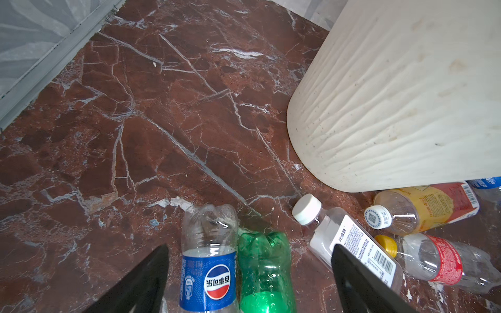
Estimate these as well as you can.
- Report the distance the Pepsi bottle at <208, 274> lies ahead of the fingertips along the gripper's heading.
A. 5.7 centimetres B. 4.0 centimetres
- B.
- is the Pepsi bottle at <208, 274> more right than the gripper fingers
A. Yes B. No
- B.
